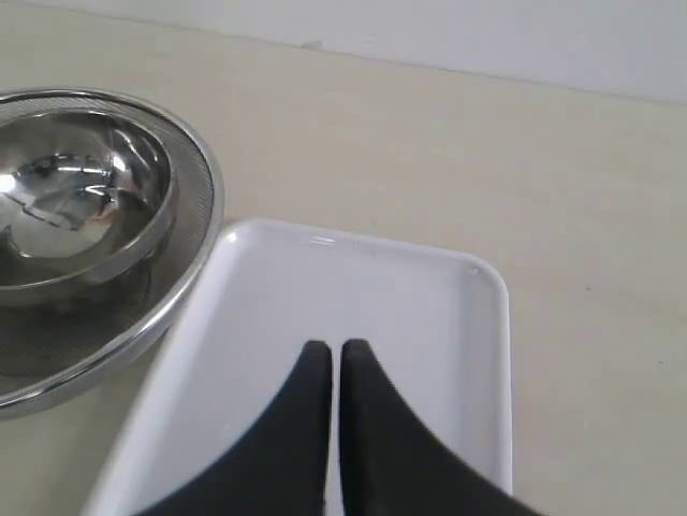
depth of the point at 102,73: 0.51 m
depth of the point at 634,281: 0.37 m
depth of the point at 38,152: 0.33 m
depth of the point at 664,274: 0.37 m
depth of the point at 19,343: 0.29 m
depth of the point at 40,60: 0.52 m
